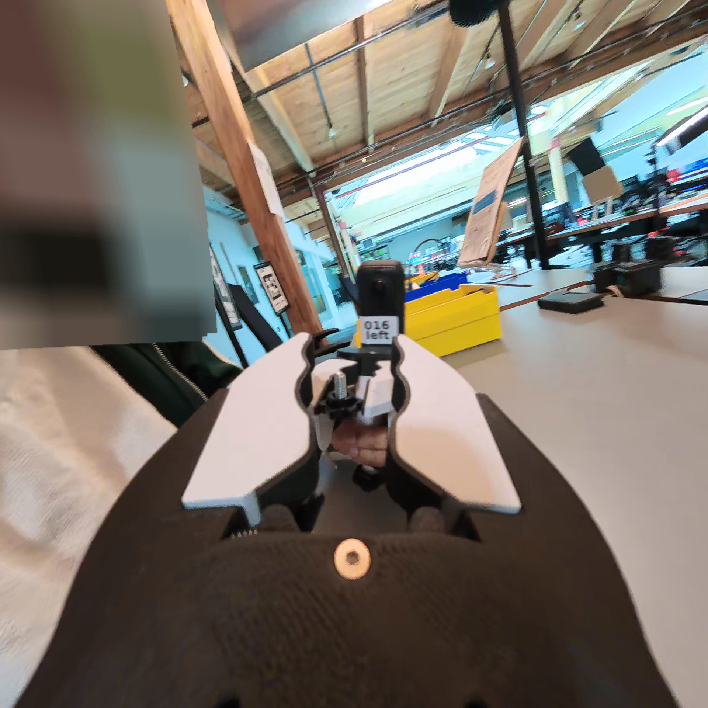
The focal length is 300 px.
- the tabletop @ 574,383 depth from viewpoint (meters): 0.351
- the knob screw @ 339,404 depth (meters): 0.155
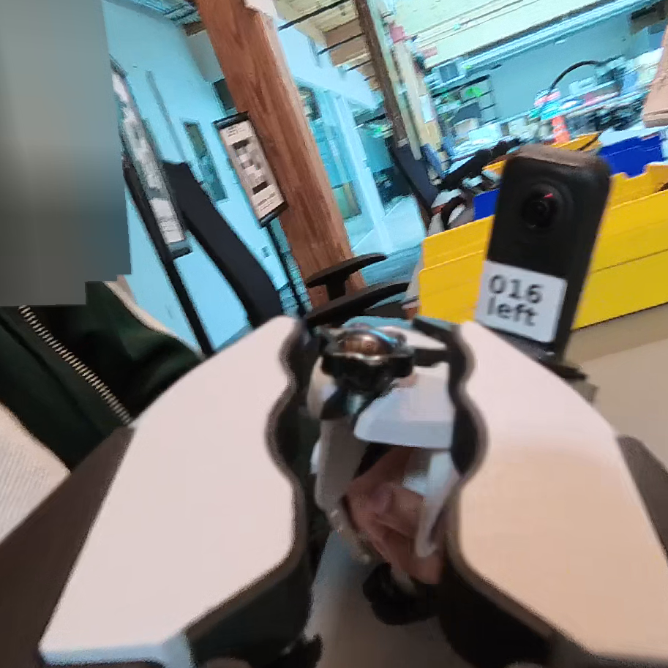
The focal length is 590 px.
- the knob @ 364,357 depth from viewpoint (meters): 0.134
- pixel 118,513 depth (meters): 0.080
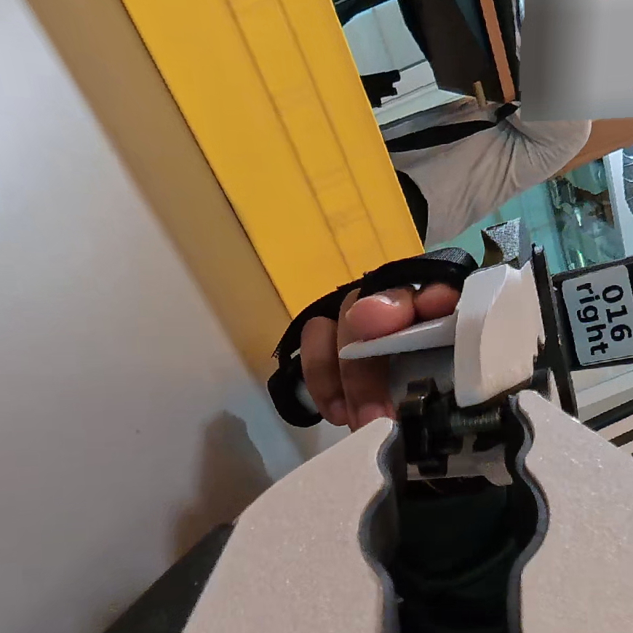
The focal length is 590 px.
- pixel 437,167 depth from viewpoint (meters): 2.042
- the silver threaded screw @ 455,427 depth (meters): 0.128
